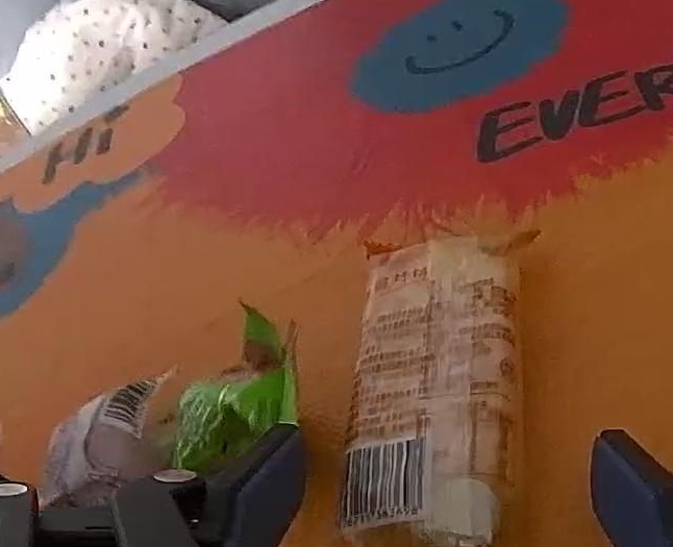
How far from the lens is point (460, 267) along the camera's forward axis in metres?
0.189

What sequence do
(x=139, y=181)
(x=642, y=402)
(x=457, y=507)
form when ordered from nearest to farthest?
(x=457, y=507) < (x=642, y=402) < (x=139, y=181)

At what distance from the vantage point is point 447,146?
265mm

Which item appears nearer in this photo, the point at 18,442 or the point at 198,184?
the point at 18,442

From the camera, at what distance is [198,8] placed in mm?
901

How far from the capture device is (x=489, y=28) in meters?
0.307

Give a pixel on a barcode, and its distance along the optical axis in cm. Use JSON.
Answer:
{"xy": [382, 483], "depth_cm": 15.8}

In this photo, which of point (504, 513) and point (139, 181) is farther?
point (139, 181)

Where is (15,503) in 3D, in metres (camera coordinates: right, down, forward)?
(-0.041, 0.028, 0.088)

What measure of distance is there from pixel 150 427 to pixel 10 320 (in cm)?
15.2

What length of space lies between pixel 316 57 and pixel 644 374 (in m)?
0.238

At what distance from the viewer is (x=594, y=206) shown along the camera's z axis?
215 millimetres

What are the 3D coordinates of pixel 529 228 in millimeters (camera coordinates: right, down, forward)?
(56, -13, 221)

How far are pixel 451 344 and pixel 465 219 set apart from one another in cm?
7.2

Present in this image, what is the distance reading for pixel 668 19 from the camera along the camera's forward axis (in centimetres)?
26.0

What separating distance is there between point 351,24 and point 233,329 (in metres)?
0.185

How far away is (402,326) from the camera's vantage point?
18.4 cm

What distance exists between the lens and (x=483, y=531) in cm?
14.3
